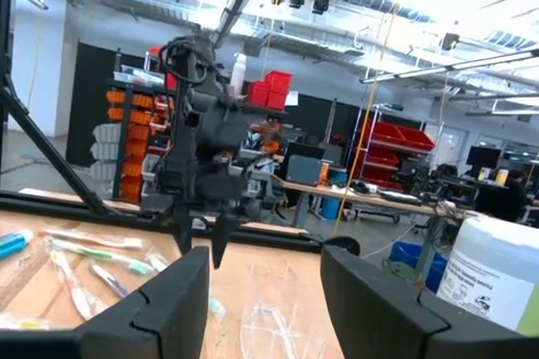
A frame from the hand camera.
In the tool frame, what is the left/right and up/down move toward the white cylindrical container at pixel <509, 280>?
20.7 centimetres right, then 10.0 centimetres down.

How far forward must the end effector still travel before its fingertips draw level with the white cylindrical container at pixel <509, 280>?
Around 13.8 centimetres.

